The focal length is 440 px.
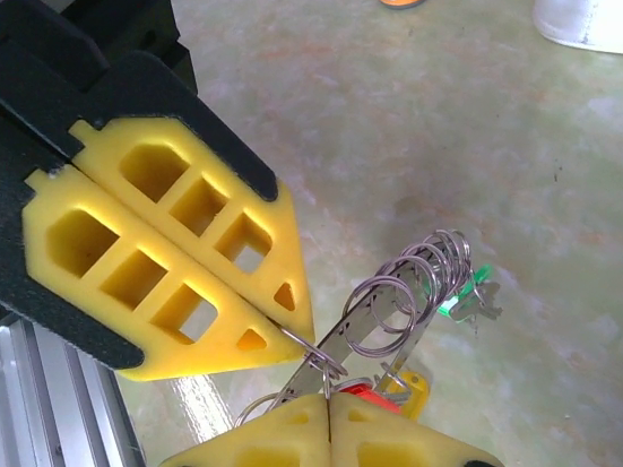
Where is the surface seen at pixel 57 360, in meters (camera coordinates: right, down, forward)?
(-0.197, 0.098, 0.339)

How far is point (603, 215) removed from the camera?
272 millimetres

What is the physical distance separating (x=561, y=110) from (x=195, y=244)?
32.0cm

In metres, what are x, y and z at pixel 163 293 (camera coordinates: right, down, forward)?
(-0.029, 0.012, 0.086)

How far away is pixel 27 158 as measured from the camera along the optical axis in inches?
3.12

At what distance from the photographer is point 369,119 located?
14.29 inches

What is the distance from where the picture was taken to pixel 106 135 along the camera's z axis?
82 millimetres

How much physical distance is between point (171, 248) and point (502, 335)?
22.8cm

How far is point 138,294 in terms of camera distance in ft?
0.299

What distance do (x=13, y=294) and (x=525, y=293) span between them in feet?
0.862

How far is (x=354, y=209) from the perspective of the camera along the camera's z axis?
32.6 cm

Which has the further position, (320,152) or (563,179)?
(320,152)

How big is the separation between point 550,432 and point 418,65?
29.3cm

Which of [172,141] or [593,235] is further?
[593,235]

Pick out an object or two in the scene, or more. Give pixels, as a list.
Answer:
- keyring [403, 294]

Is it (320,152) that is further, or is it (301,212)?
(320,152)

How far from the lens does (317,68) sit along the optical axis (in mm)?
409

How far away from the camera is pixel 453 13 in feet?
1.292
